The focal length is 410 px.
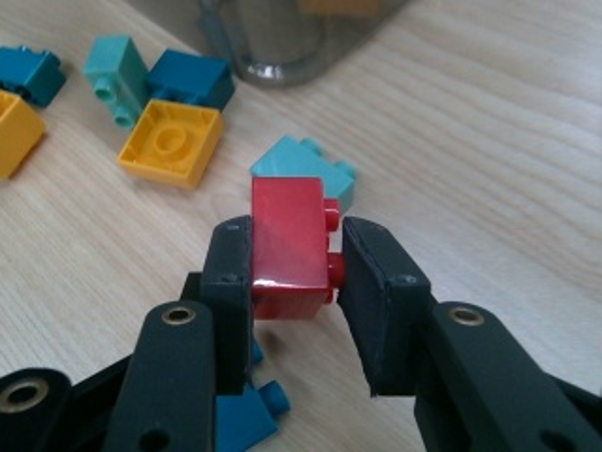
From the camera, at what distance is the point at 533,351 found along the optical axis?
4.84 inches

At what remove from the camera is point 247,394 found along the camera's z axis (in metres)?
0.11

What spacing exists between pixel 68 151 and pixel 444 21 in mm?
174

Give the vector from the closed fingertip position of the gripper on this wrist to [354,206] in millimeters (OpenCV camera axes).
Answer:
(20, -13, 35)

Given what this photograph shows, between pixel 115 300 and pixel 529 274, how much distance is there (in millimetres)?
137

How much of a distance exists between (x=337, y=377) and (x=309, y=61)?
11.5cm

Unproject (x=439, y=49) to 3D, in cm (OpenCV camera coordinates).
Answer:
(5.7, -7.4, 17.6)

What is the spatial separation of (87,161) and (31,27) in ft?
0.37

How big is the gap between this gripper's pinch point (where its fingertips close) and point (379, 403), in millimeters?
51

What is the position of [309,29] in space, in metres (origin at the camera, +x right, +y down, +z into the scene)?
(0.003, -0.070, 0.145)

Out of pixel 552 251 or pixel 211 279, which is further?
pixel 552 251

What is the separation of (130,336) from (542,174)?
15.1 cm

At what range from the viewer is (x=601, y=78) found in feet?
0.53

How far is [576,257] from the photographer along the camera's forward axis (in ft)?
0.44

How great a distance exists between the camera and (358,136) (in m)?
0.16

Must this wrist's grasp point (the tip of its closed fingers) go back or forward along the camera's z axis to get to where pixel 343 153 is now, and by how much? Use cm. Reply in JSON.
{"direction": "forward", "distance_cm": 4.5}

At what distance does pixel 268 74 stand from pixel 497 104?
0.289 ft

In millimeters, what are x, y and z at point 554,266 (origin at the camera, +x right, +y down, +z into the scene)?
(78, 12, 133)

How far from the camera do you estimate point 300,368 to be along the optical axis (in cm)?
12.5

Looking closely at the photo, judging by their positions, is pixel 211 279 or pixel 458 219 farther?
pixel 458 219

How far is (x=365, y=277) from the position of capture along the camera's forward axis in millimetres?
82

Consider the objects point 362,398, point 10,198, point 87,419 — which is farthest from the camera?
point 10,198

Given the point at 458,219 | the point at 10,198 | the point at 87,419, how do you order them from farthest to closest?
1. the point at 10,198
2. the point at 458,219
3. the point at 87,419

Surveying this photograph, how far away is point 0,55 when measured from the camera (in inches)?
7.18

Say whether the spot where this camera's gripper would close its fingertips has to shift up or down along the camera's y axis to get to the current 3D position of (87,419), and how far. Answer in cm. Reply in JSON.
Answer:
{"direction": "down", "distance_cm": 2.3}

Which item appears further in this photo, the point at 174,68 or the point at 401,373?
the point at 174,68

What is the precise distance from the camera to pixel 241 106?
0.568 feet
